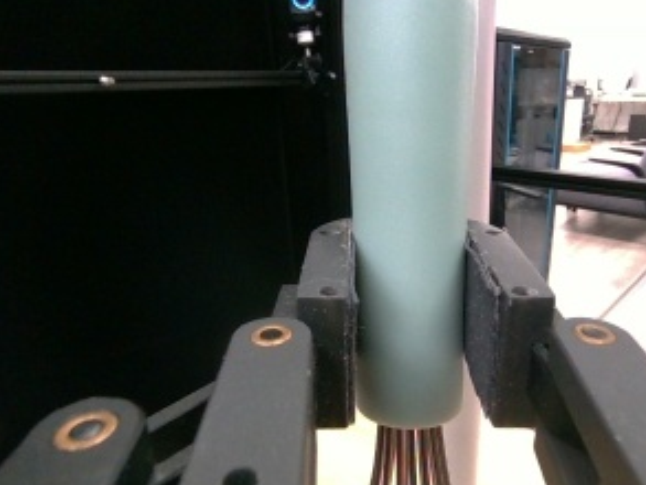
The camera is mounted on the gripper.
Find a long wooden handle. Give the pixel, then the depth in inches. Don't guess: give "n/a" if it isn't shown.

n/a

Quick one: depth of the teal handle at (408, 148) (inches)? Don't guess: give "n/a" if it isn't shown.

I'd say 3.3 inches.

